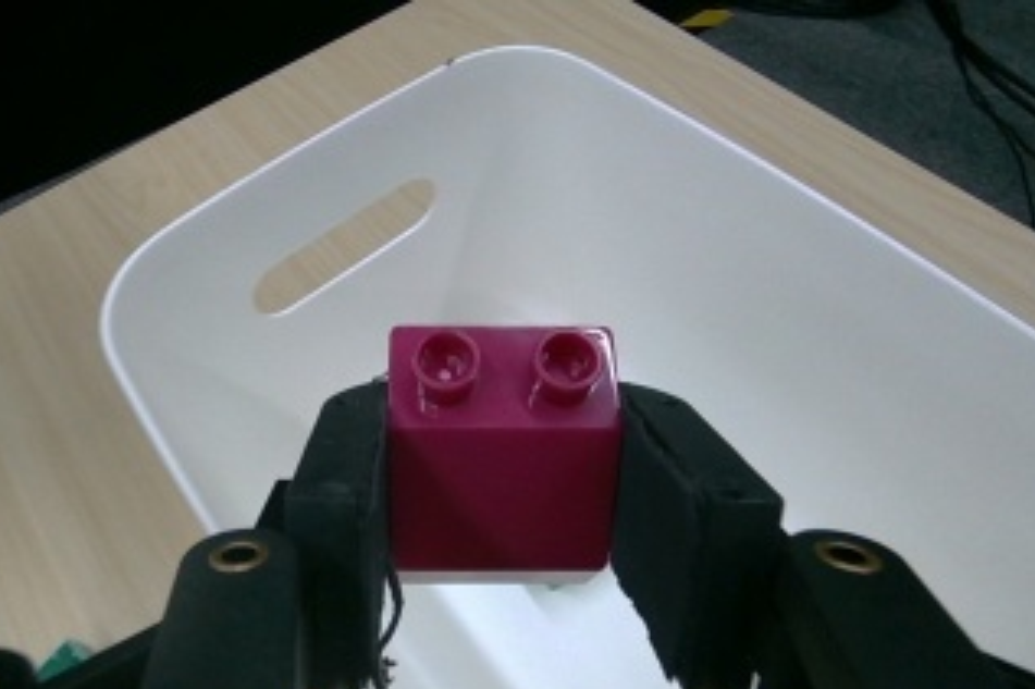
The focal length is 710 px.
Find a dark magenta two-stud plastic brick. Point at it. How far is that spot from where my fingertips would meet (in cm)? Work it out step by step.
Where the fingertips would meet: at (492, 432), depth ≈ 11.2 cm
Dark magenta two-stud plastic brick: at (497, 448), depth ≈ 9.2 cm
Ahead = object depth − fingertip depth = 9.2 − 11.2 = -2.0 cm
Right of the fingertips ≈ -0.1 cm
Down from the fingertips ≈ 0.1 cm
Distance = √(ahead² + right² + down²) = √((-2.0)² + (-0.1)² + 0.1²) = 2.0 cm
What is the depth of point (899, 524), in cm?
23.8
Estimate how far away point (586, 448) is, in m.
0.092
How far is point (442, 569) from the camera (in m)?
0.099
